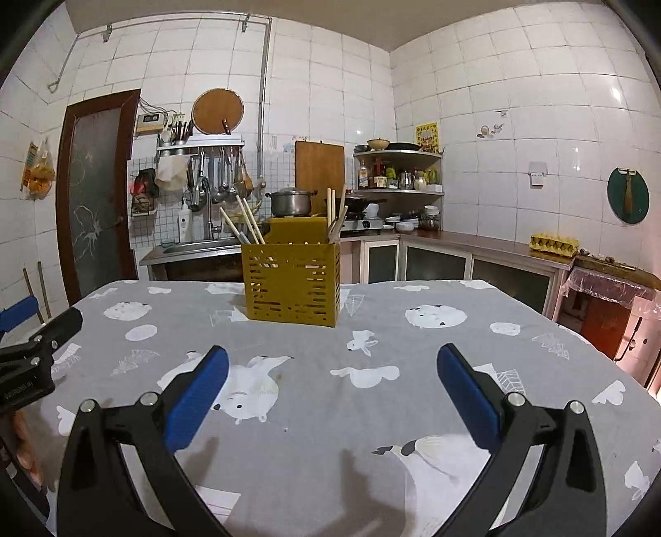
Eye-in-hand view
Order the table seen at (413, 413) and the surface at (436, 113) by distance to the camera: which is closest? The table seen at (413, 413) is closest.
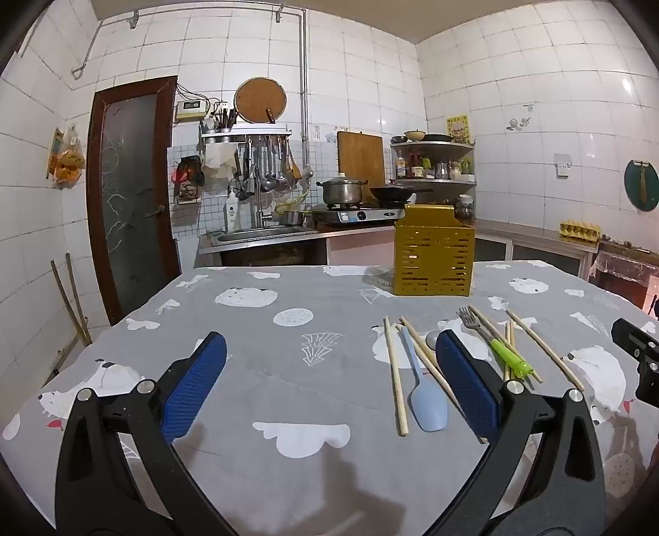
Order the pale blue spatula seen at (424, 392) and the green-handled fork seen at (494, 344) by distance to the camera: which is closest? The pale blue spatula is closest.
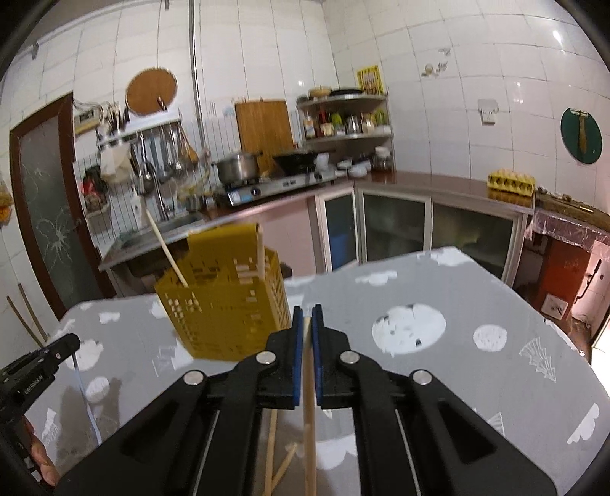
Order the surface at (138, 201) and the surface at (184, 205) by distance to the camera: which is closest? The surface at (138, 201) is closest.
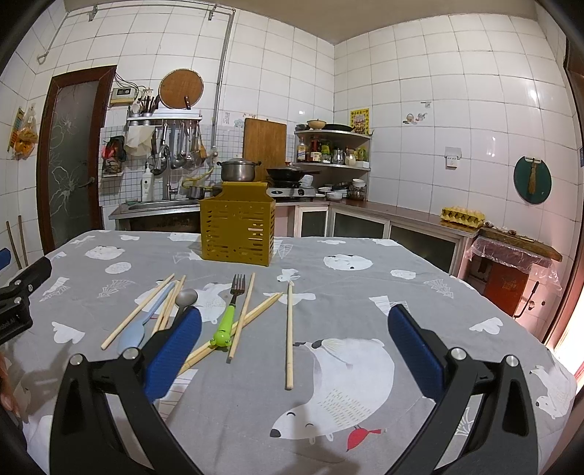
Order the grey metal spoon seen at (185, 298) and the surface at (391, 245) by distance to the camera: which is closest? The grey metal spoon seen at (185, 298) is closest.
